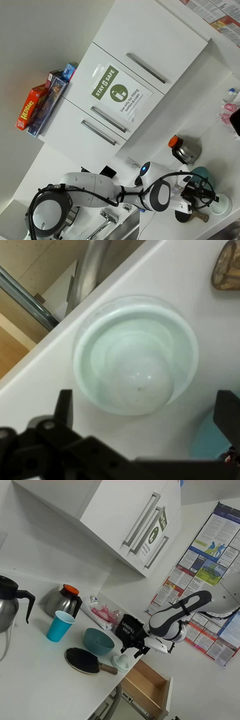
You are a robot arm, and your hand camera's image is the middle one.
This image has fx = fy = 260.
Q1. Give your best guess for how wide the pale dish at (96, 365) is.
a: 10 cm b: 5 cm
A1. a: 10 cm

Q2. Report the depth value at the white dome at (141, 383).
a: 12 cm b: 18 cm
A2. b: 18 cm

